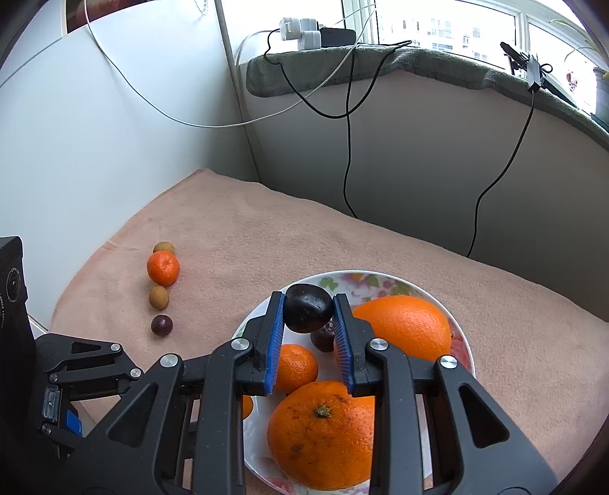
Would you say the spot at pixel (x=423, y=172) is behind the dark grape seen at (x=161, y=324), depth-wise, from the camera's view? yes
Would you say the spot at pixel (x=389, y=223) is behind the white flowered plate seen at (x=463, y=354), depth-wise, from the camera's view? yes
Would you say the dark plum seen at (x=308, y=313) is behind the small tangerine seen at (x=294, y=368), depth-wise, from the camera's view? no
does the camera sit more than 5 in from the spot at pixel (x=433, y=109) yes
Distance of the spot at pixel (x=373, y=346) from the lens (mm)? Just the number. 77
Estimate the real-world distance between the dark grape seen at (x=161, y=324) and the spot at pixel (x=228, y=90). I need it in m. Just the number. 0.465
